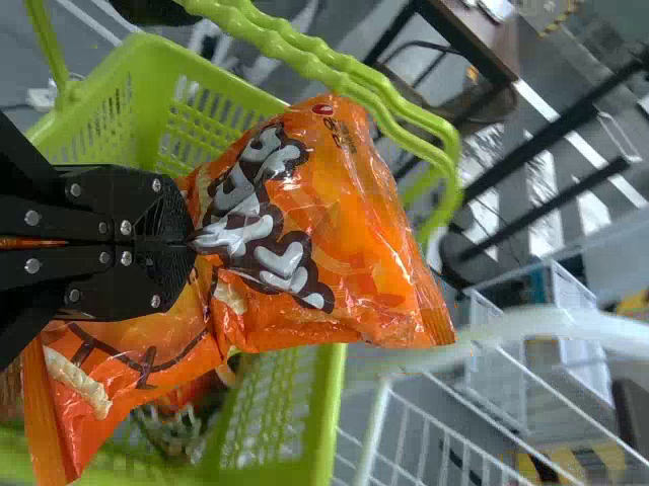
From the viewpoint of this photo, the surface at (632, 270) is 177.8 centimetres away.
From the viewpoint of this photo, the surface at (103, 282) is 12.7 centimetres away.
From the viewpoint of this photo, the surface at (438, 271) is 204.5 centimetres away.
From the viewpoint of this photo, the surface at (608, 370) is 148.4 centimetres away.
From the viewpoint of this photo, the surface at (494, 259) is 233.4 centimetres away.
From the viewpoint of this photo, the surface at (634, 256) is 180.7 centimetres away.
